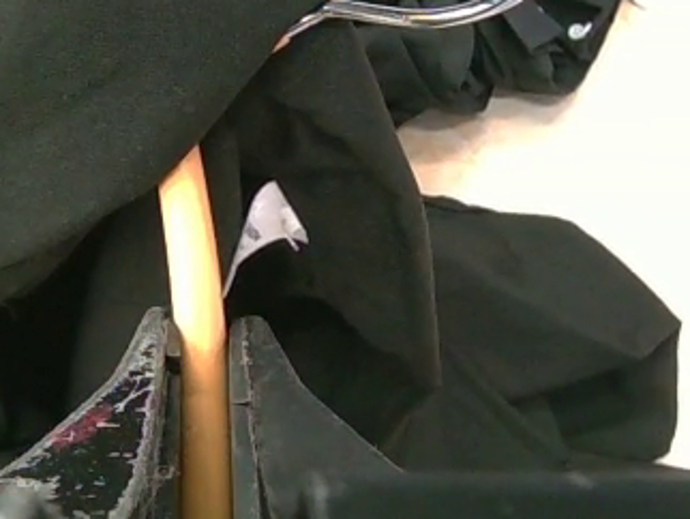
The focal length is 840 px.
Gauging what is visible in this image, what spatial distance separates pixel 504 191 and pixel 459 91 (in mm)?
85

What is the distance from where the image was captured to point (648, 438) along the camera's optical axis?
493 millimetres

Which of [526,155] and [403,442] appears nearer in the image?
[403,442]

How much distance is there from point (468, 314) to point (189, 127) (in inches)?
13.84

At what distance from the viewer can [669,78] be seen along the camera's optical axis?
64.1 centimetres

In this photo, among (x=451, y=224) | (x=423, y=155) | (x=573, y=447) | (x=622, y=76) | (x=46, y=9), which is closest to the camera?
(x=46, y=9)

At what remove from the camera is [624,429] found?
49.4cm

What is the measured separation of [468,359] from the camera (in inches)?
18.41

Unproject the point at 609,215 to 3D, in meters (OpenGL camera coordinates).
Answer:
(0.173, 0.030, -0.579)

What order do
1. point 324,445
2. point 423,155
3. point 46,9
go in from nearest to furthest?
point 324,445 → point 46,9 → point 423,155

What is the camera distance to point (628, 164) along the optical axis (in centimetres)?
60.0

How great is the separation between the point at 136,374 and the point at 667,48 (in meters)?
0.634

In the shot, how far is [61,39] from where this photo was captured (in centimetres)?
13.0

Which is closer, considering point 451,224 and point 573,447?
point 573,447

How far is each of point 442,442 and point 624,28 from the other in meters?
0.382

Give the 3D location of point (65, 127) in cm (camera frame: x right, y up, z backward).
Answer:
(-4.6, 2.2, -13.4)

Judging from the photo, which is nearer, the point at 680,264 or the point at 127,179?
the point at 127,179

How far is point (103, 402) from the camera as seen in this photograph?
0.098 metres

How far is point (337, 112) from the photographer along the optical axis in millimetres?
157

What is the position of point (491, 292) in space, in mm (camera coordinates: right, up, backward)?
(78, -18, -473)

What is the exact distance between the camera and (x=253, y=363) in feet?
0.376

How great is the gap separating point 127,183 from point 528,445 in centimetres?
36.6

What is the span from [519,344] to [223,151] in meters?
0.352
